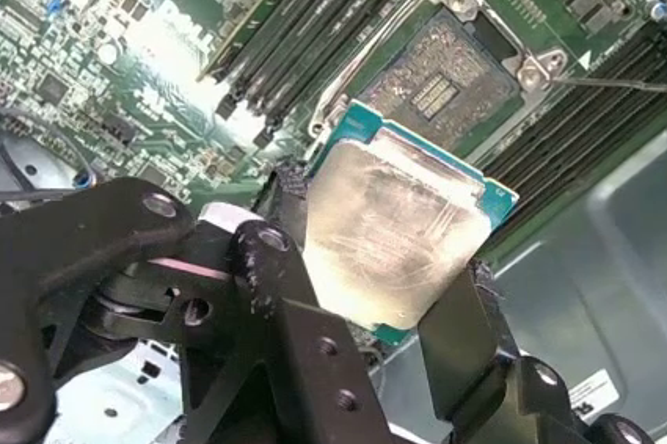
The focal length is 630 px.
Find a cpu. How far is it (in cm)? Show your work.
Location: (396, 239)
Edges: (307, 183), (457, 271)
Size in the image = √((457 − 307)² + (271 − 183)²) = 174 px
Actual size ≈ 4.2 cm
Distance from the camera = focal length × actual size / size in the image = 630 × 4.2 / 174 = 15.2 cm
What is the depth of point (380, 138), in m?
0.136
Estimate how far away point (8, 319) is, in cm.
6.8
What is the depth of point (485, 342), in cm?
13.0
